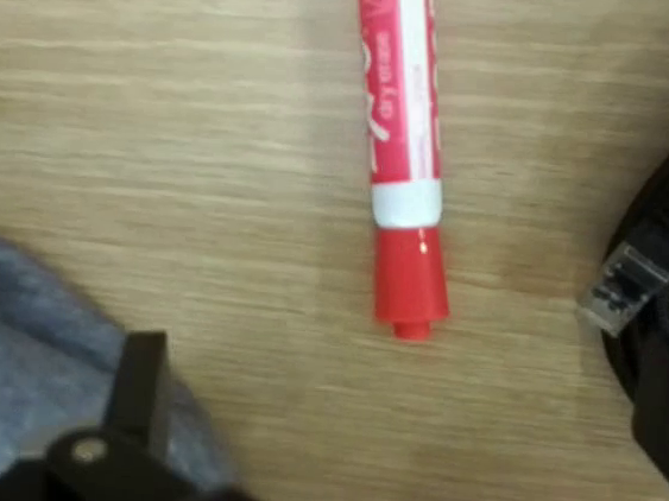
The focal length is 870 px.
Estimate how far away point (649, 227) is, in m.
0.197
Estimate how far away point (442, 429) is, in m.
0.228
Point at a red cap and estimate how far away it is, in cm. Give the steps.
Location: (411, 267)
Endpoints: (376, 284), (445, 284)
Size in pixels = 445 - 376 = 69 px
Actual size: about 1.7 cm
Distance = focal length * actual size / size in pixels = 870 * 1.7 / 69 = 21.4 cm
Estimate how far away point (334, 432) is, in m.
0.232
